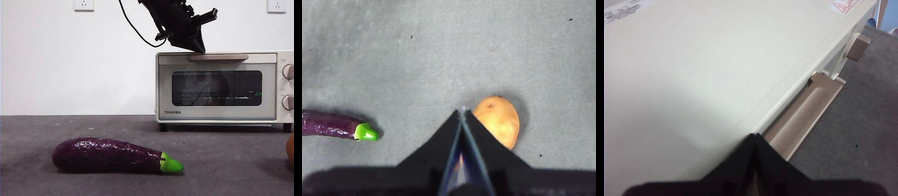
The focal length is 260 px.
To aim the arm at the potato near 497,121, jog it 0.038 metres to the right and 0.095 metres down.
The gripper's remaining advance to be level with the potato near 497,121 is 0.140 metres.
